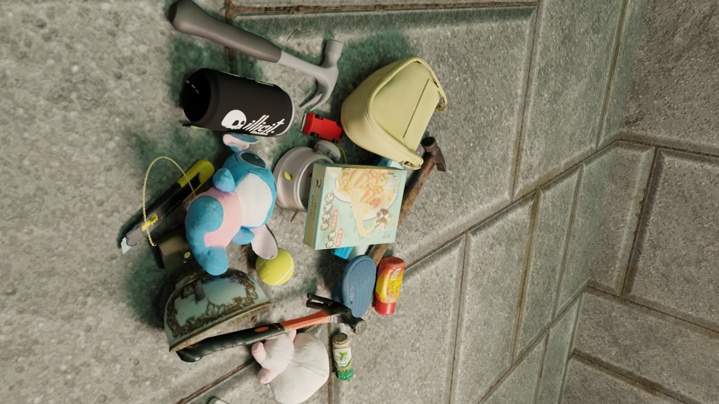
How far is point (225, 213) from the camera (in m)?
0.703
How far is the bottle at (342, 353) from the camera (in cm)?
113.9
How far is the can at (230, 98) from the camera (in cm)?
73.7
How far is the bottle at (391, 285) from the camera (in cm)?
119.6
